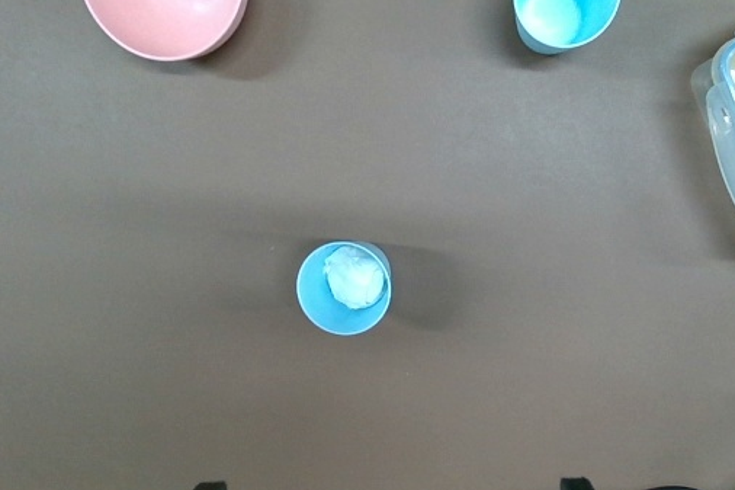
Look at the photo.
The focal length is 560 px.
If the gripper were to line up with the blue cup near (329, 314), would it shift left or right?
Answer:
left
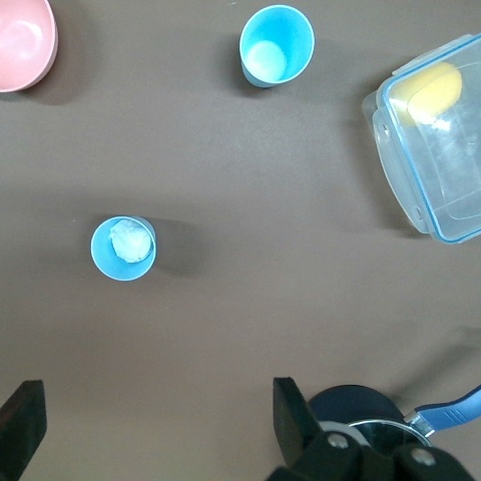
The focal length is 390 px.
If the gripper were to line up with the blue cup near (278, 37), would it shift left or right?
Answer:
right
